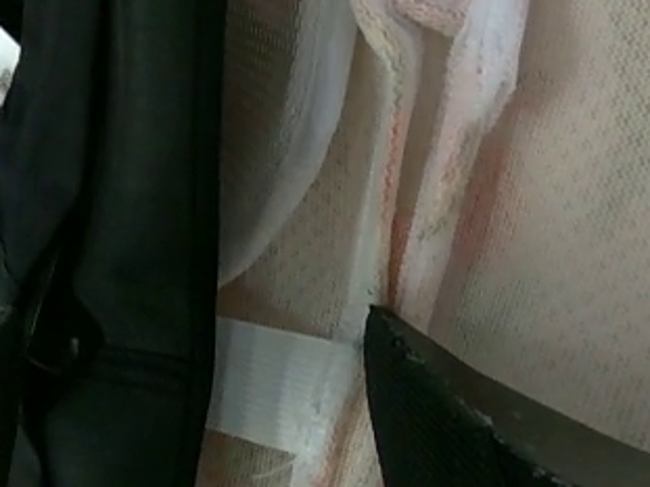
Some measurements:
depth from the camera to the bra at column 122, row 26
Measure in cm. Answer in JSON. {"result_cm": 13.5}
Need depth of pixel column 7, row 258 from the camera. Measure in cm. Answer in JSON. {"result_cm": 15.3}
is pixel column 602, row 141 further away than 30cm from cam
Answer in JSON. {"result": false}
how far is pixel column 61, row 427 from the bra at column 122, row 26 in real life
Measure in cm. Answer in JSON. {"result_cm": 7.6}
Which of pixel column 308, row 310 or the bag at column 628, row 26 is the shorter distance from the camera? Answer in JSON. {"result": "bag at column 628, row 26"}
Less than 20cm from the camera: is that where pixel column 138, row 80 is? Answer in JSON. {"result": true}
